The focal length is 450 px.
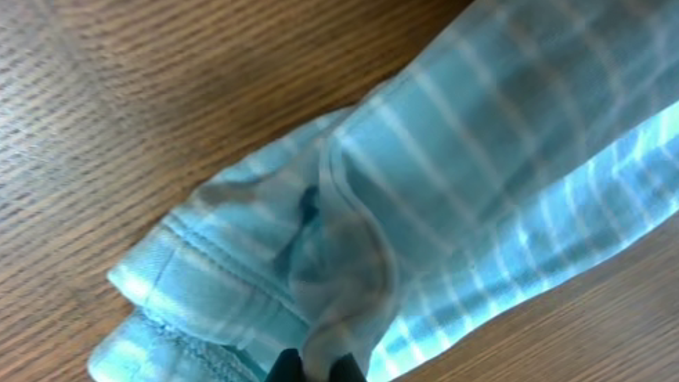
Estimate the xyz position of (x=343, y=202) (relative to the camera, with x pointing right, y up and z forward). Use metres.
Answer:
(0.001, -0.003, 0.122)

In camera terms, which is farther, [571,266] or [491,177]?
[571,266]

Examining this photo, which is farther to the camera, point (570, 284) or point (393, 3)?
point (570, 284)

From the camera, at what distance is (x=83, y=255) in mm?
113

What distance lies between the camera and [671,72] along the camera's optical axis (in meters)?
0.139

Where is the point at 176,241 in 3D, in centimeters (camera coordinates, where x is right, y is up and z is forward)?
(-4.3, -1.3, 11.6)

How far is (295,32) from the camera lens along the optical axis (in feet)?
0.358

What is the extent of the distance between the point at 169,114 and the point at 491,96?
83mm

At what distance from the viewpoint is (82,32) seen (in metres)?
0.095

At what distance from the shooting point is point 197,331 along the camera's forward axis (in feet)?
0.406

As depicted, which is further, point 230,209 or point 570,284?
point 570,284

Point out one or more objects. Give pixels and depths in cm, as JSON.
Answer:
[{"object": "striped cloth", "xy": [501, 211], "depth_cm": 14.2}]

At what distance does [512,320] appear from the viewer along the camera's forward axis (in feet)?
0.562

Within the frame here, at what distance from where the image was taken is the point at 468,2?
120 millimetres

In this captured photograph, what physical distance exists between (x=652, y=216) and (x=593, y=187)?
0.025 m

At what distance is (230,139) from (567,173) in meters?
0.106

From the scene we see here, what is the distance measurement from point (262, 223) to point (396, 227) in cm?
3.9

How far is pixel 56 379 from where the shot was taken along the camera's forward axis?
0.404 feet
